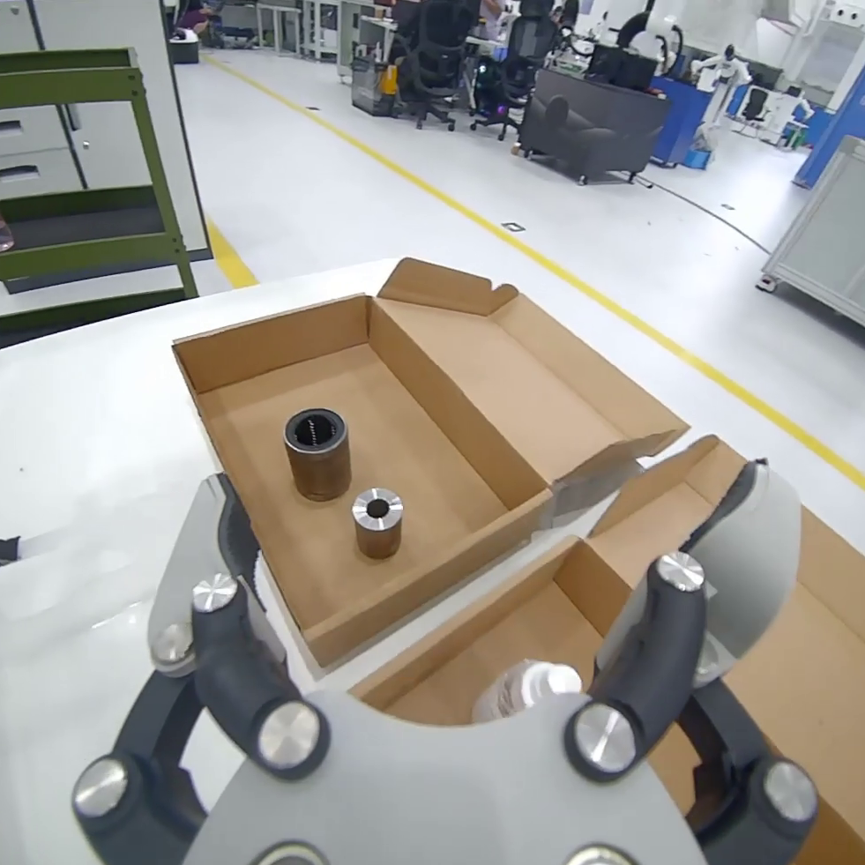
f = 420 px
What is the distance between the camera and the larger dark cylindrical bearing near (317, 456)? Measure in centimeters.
33

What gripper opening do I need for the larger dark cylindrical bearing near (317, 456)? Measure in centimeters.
5

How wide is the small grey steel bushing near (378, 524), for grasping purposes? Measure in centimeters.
3

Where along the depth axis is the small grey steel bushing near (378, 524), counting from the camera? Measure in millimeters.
319

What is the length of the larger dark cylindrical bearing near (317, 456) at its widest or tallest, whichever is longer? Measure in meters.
0.08

